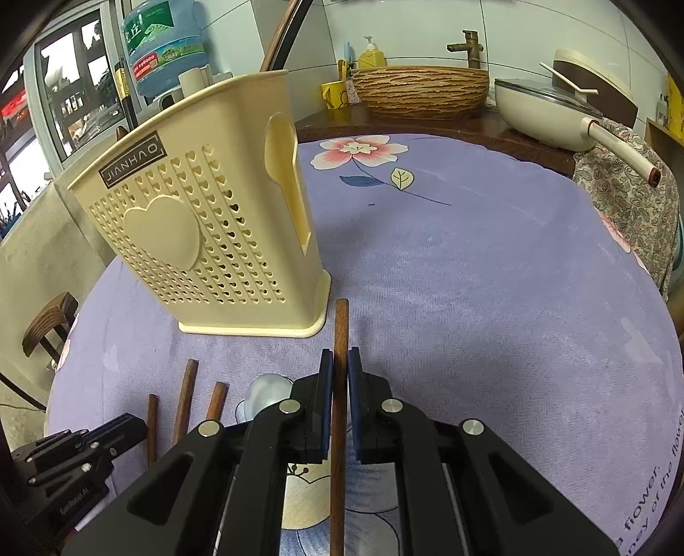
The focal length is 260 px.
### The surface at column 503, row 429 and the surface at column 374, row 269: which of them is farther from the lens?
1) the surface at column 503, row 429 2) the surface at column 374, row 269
2)

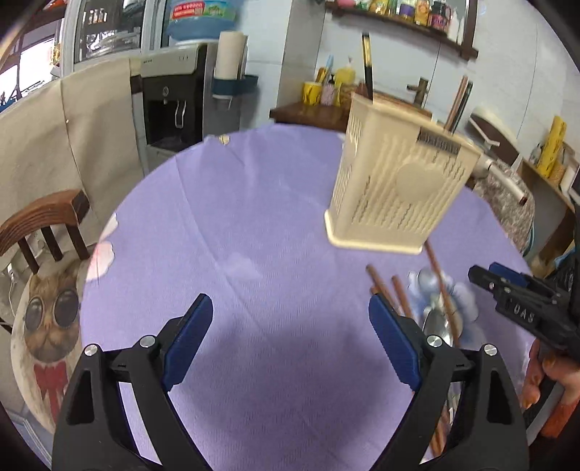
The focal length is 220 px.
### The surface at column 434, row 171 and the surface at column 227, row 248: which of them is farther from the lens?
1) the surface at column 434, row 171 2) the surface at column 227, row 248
2)

